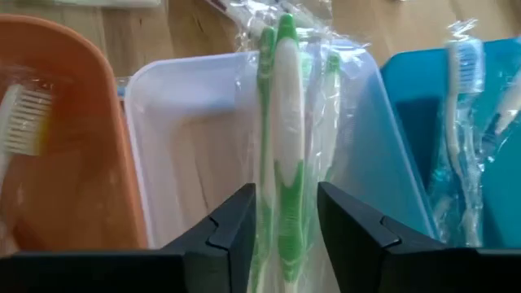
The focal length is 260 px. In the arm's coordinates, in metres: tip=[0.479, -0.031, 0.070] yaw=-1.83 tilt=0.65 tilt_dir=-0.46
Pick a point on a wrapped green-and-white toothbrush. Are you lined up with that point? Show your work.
Wrapped green-and-white toothbrush: at (283, 122)
Spot straight below the gripper: (288, 192)
Error right in the image ≈ -0.003 m
Error up in the image ≈ 0.028 m
Image right, in the arm's axes = (cos(yaw), sin(yaw)) = (cos(-1.83), sin(-1.83)) = (-0.256, -0.967)
Image up, in the arm's axes = (-sin(yaw), cos(yaw)) = (0.967, -0.256)
Move = error right * image right + error up * image up = -0.003 * (-0.256, -0.967) + 0.028 * (0.967, -0.256) = (0.028, -0.004) m
Target = tip + move = (0.479, -0.031) + (0.028, -0.004) = (0.507, -0.035) m
Distance to move = sqrt(0.028^2 + (-0.004)^2) = 0.028 m
Lined up (within 0.02 m)? 0.028 >= 0.02, so no
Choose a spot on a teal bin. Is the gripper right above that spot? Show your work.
Teal bin: at (503, 195)
Spot straight below the gripper: (288, 192)
Error right in the image ≈ 0.185 m
Error up in the image ≈ 0.007 m
Image right, in the arm's axes = (cos(yaw), sin(yaw)) = (cos(-1.83), sin(-1.83)) = (-0.256, -0.967)
Image up, in the arm's axes = (-sin(yaw), cos(yaw)) = (0.967, -0.256)
Move = error right * image right + error up * image up = 0.185 * (-0.256, -0.967) + 0.007 * (0.967, -0.256) = (-0.041, -0.181) m
Target = tip + move = (0.479, -0.031) + (-0.041, -0.181) = (0.438, -0.212) m
Distance to move = sqrt((-0.041)^2 + (-0.181)^2) = 0.186 m
Lined up (within 0.02 m)? 0.186 >= 0.02, so no
